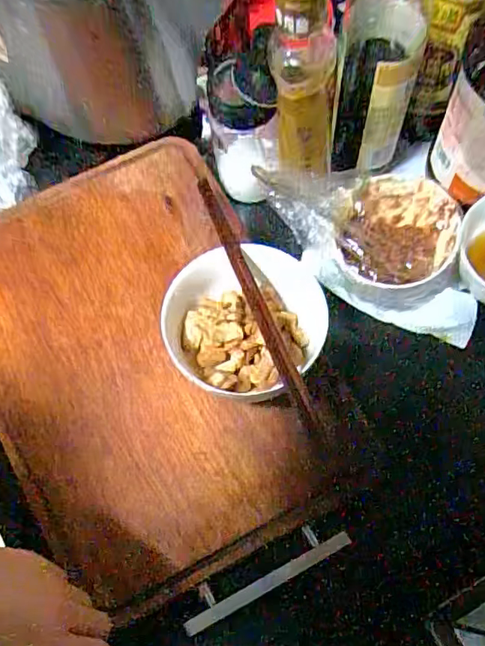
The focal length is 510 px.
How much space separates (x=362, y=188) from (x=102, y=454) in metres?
0.329

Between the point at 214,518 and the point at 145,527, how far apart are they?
5.7 centimetres

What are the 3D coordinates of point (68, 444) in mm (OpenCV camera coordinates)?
(-148, 109, 439)

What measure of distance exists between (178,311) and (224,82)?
19.3 cm

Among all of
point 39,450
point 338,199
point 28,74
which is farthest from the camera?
point 28,74

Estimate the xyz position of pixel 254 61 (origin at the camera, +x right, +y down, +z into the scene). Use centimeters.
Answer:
(1.2, -18.2, 45.2)

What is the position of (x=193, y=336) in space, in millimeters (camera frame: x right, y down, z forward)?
(-40, 18, 438)

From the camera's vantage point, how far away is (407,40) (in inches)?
19.42

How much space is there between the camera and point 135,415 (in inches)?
17.66

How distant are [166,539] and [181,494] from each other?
3.8 centimetres

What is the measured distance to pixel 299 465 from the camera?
40.9cm

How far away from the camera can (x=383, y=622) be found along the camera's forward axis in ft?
1.176

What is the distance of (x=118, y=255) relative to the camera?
523 millimetres

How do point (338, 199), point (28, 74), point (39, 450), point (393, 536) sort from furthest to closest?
point (28, 74), point (338, 199), point (39, 450), point (393, 536)

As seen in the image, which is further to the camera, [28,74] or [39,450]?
[28,74]

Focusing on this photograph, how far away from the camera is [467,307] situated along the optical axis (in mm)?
468

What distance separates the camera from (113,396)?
46.0 cm

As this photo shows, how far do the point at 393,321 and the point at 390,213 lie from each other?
10.2cm

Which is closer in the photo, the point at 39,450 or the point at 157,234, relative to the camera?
the point at 39,450

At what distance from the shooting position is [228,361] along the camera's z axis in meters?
0.428

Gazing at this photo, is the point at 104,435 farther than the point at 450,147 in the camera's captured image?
No

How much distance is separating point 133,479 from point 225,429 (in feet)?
0.287

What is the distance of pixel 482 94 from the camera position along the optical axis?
1.445 ft
